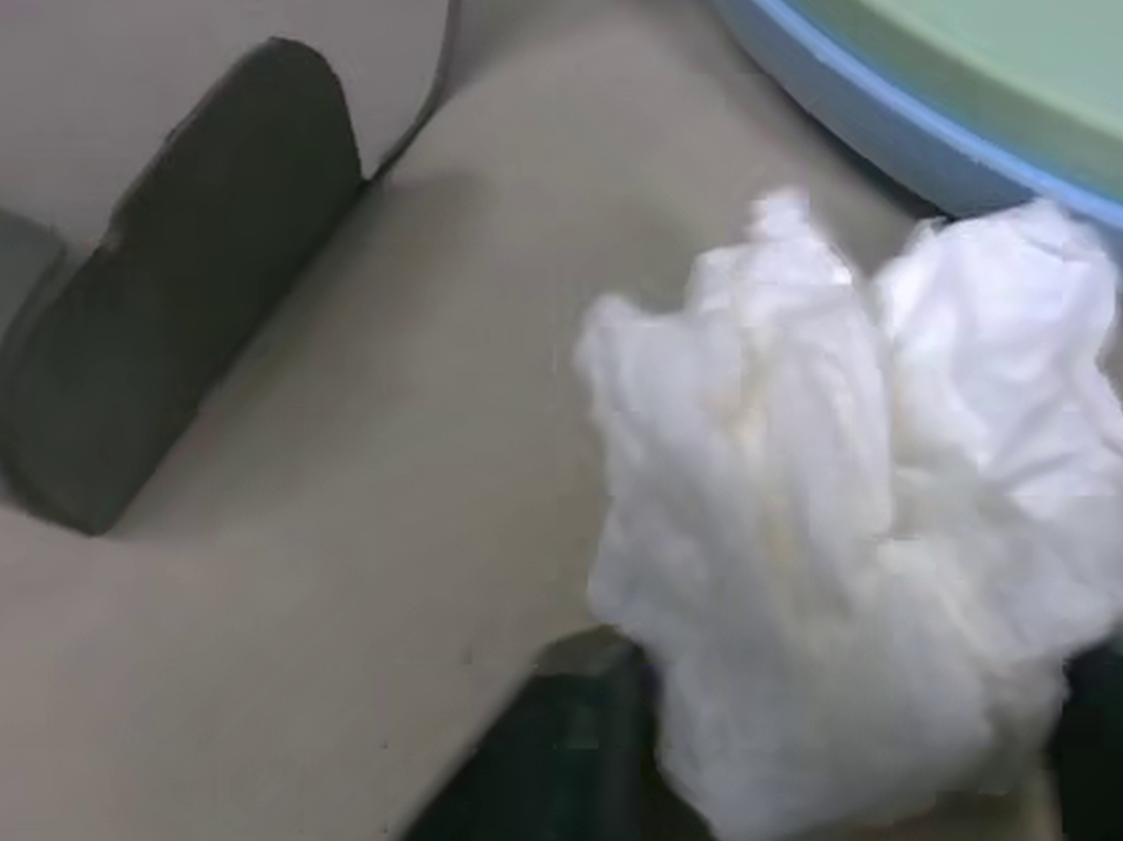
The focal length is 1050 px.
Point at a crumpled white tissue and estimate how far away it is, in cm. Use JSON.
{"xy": [884, 512], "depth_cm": 7.9}
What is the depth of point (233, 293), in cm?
10.9
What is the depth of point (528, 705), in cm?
7.9
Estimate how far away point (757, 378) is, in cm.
8.2
